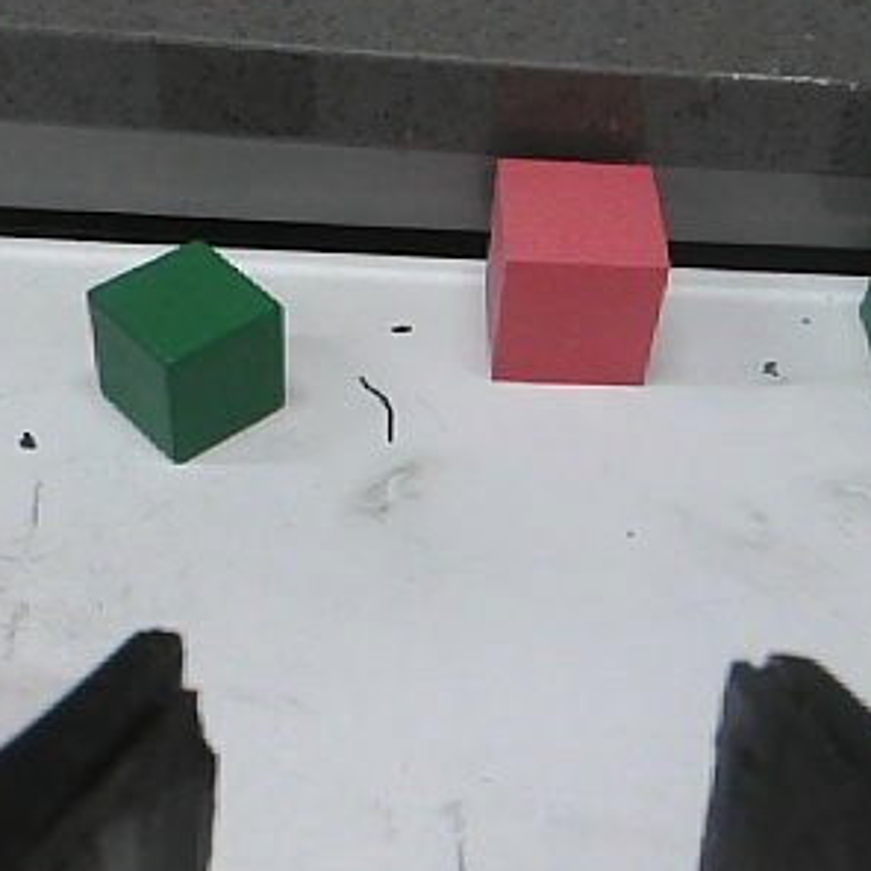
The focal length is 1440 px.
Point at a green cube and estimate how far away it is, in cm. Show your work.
Pixel: (183, 348)
Edges: (148, 263), (234, 434)
Span in the image = √((234 − 148)² + (434 − 263)²) = 191 px
Actual span ≈ 6.6 cm
Distance from the camera = focal length × actual span / span in the image = 1440 × 6.6 / 191 = 49.8 cm
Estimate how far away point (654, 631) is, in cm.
47.1
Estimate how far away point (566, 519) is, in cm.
50.1
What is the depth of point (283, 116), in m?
0.545
